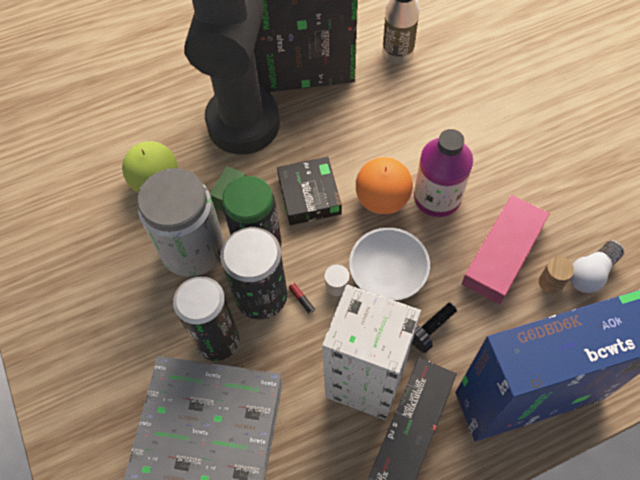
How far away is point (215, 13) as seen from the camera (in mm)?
749

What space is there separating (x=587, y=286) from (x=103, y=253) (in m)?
0.603

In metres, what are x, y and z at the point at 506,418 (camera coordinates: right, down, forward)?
(0.187, 0.179, 0.690)

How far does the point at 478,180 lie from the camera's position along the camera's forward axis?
92.8 centimetres

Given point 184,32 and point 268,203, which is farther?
point 184,32

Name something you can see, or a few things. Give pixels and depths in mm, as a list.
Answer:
- bowl [389,263]: 870 mm
- block [505,249]: 847 mm

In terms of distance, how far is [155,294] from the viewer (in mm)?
862

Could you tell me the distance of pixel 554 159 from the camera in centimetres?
94.0

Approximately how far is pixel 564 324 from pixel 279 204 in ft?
1.377

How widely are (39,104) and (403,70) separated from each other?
535mm

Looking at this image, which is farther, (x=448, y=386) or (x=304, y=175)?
(x=304, y=175)

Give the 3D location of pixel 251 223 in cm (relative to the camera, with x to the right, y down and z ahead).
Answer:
(-7.8, -1.9, 78.4)

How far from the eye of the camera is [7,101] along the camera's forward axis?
3.310 ft

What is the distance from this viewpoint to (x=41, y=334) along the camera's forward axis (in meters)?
0.841

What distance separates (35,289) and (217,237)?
245mm

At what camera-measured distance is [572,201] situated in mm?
910

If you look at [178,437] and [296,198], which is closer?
[178,437]

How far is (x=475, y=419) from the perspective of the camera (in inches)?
29.14
